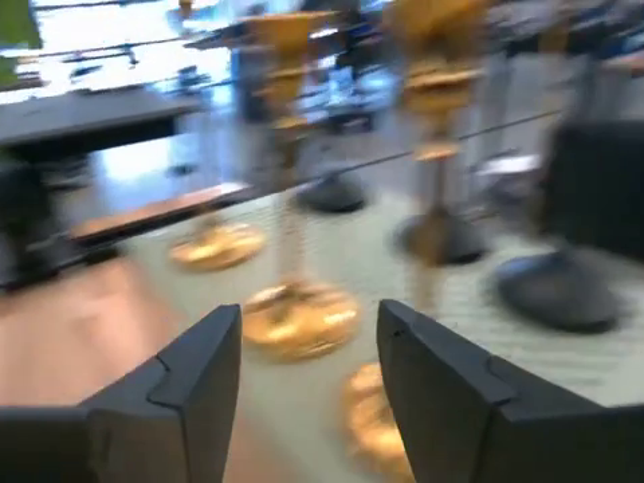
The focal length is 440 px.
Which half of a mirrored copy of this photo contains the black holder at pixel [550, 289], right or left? left
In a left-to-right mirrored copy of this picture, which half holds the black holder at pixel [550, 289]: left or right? left
